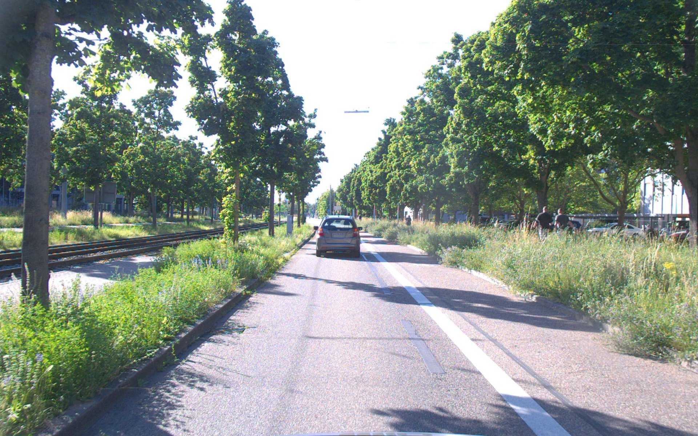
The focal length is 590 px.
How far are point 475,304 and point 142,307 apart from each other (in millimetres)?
5800

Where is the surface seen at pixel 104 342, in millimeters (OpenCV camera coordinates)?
(-2055, 1004, 4829)

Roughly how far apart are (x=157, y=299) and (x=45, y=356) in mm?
2735

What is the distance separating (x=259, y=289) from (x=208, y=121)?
22.2ft

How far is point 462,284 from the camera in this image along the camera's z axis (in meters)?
13.5

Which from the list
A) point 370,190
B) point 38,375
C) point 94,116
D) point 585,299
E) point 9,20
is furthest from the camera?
point 370,190

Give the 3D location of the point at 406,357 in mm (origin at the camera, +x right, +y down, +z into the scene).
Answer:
(577, 1507, 6472)

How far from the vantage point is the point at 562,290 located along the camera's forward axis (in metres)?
9.20

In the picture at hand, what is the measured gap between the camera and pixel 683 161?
1906cm

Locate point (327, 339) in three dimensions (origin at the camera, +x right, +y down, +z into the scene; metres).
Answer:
(-0.35, 1.51, 7.47)

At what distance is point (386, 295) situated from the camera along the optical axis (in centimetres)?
1163

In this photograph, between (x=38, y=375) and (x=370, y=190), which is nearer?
(x=38, y=375)

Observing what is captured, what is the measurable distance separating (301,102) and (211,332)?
69.1ft

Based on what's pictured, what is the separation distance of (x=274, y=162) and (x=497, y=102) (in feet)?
39.5

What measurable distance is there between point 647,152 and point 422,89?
22666 millimetres

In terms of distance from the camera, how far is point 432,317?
9.16 m

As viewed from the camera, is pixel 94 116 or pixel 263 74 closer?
pixel 263 74

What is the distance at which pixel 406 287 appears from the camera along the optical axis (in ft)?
42.3

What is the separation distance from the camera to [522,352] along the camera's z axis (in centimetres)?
679

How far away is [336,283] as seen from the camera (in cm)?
1327

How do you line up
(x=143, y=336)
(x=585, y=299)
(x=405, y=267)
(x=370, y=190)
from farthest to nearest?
(x=370, y=190)
(x=405, y=267)
(x=585, y=299)
(x=143, y=336)

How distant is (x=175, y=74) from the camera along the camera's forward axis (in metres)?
9.41

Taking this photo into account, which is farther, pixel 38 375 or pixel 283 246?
pixel 283 246
